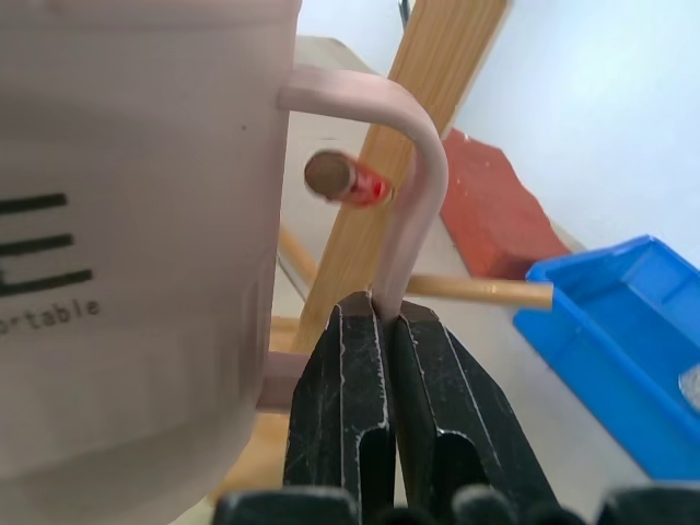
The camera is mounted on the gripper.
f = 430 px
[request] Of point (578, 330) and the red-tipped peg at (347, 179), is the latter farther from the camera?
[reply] no
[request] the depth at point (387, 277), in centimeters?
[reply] about 8.0 centimeters
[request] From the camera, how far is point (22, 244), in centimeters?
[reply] about 6.5 centimeters
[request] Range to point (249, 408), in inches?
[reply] about 3.9 inches
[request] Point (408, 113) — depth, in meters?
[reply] about 0.065 meters
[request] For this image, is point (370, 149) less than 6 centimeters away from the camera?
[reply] no
